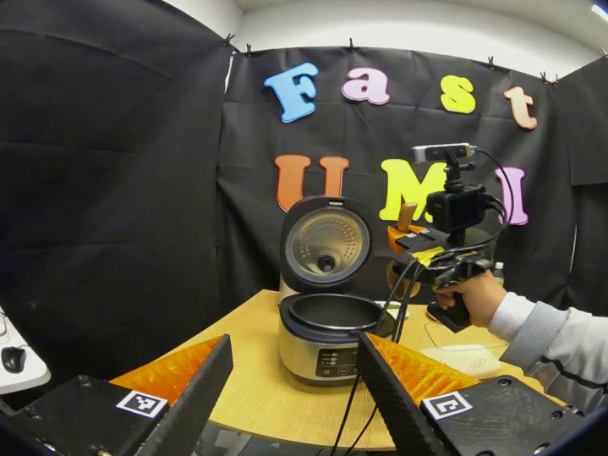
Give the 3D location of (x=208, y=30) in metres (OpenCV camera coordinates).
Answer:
(-0.427, -0.997, 0.827)

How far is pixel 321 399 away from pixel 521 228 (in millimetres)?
1089

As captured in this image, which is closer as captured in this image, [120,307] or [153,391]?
[153,391]

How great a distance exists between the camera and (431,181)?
3.282 ft

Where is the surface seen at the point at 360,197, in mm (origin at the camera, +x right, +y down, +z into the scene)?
(227, -138, 1055)

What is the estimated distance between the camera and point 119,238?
70.8 centimetres

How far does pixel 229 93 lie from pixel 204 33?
36.9 cm

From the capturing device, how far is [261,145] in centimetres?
108.0

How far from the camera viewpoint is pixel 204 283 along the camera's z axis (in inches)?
40.68

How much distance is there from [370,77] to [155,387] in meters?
1.31

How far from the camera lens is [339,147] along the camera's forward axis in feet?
3.49

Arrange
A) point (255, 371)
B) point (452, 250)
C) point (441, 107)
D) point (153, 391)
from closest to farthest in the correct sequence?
point (153, 391)
point (452, 250)
point (255, 371)
point (441, 107)

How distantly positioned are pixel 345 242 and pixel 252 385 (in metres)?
0.39

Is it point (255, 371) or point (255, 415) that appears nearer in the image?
point (255, 415)

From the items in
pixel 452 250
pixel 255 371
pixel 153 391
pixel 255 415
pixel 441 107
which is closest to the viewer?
pixel 153 391

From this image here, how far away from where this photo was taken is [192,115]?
895 millimetres

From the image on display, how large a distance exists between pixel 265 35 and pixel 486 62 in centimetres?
119.6

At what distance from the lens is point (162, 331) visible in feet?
2.78

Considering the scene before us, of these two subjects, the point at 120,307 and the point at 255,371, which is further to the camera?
the point at 120,307

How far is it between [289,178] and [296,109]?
35.8cm

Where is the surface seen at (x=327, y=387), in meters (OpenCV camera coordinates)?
(0.045, 0.347, 0.430)

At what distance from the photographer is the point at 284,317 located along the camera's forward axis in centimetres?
48.5

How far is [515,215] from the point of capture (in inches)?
35.08
